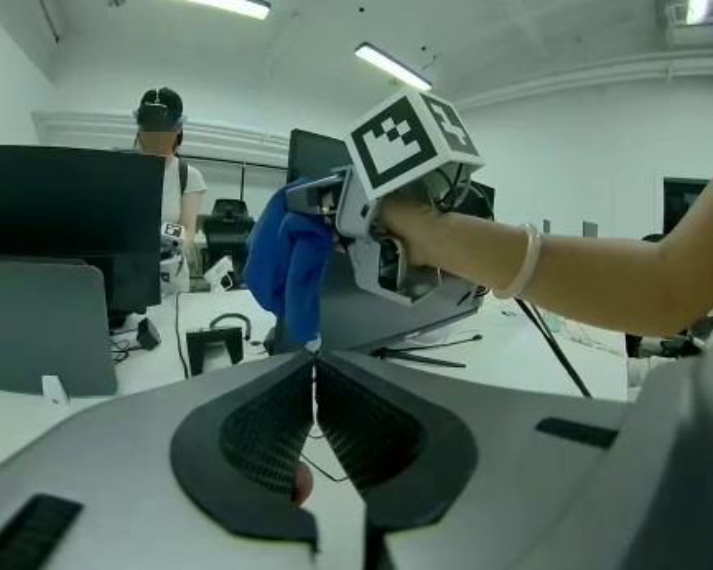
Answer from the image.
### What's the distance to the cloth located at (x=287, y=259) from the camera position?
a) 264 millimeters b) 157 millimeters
a

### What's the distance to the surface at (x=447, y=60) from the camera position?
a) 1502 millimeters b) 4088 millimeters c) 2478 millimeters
c

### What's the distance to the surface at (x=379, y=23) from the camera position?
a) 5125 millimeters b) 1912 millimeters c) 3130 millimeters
b

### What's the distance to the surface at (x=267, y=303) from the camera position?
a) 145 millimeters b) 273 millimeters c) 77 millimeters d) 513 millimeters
b

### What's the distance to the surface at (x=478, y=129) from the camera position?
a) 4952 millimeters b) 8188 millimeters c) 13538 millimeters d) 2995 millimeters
d

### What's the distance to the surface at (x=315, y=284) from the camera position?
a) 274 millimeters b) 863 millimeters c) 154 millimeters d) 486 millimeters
a

